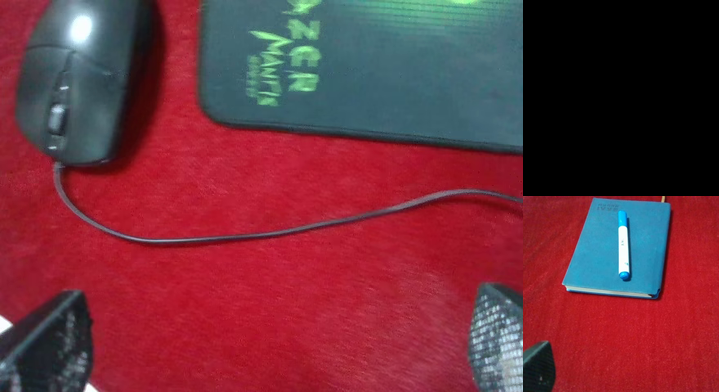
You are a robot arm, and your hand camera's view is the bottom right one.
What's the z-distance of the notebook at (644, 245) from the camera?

The camera is 42 centimetres from the notebook at (644, 245).

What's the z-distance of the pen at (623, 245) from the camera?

The camera is 40 centimetres from the pen at (623, 245).

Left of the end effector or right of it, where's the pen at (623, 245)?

Going by the photo, left.

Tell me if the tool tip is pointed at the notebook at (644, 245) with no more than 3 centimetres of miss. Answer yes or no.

Yes.

